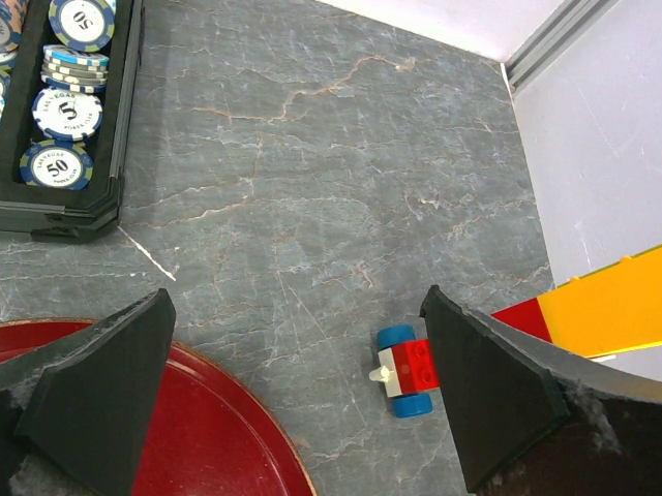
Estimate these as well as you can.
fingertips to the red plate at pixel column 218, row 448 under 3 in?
no
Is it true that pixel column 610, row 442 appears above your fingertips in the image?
no
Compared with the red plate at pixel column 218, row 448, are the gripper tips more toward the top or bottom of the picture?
top
